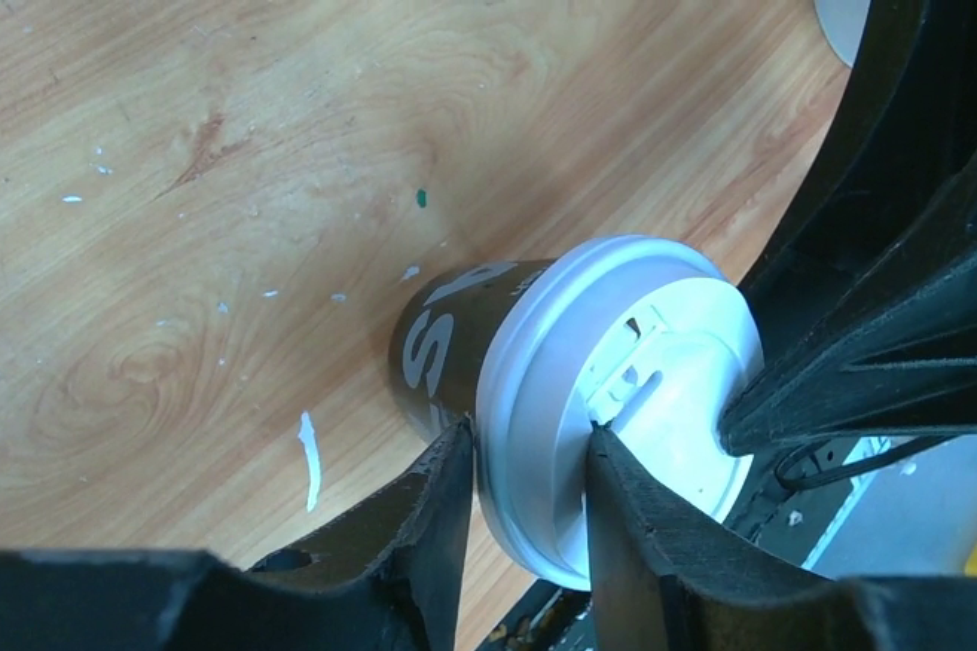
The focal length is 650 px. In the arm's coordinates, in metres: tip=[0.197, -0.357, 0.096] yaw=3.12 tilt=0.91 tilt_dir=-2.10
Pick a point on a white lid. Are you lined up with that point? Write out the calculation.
White lid: pixel (625, 350)
Spot straight below the gripper: (434, 401)
Error right in the picture ≈ 0.014 m
Error up in the picture ≈ 0.021 m
Picture right, in the arm's axes = (cos(yaw), sin(yaw)) = (cos(3.12), sin(3.12)) = (-1.000, 0.022)
Picture up, in the arm's axes = (-sin(yaw), cos(yaw)) = (-0.022, -1.000)
Move = error right × picture right + error up × picture up = 0.014 × (-1.000, 0.022) + 0.021 × (-0.022, -1.000) = (-0.014, -0.021) m
Goal = tip + move = (0.197, -0.357) + (-0.014, -0.021) = (0.183, -0.378) m
Length of the move = √((-0.014)² + (-0.021)²) = 0.025 m
Lined up (within 0.02 m)? 0.025 ≥ 0.02, so no
